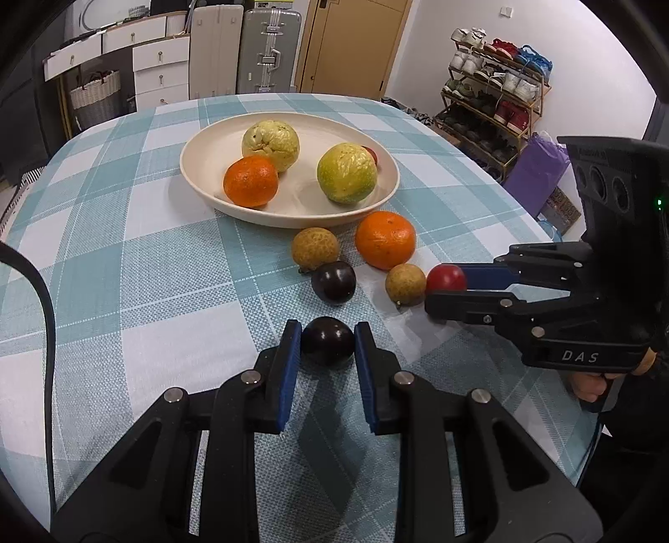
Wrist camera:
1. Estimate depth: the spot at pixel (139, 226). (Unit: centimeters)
Roughly 16.0 centimeters.
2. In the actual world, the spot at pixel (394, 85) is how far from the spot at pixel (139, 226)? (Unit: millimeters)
They're about 2728 millimeters apart.
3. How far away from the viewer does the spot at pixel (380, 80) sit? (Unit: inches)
Around 81.7 inches.
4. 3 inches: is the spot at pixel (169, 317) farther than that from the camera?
yes
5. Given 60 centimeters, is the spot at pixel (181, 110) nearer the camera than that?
yes
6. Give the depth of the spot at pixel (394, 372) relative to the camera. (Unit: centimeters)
It's 8.5 centimeters away.
